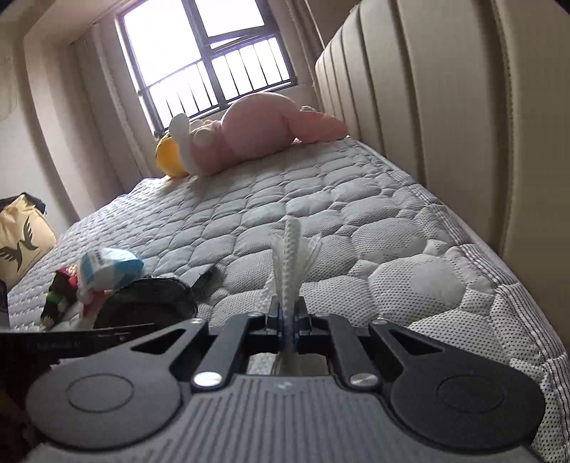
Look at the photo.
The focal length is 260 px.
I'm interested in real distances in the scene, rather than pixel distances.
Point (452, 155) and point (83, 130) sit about 2677 mm from each other.
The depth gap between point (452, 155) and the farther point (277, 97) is 443 mm.
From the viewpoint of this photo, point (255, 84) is 1941 mm away.
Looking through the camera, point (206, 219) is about 489 mm away.
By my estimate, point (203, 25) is 1537 mm from the camera.
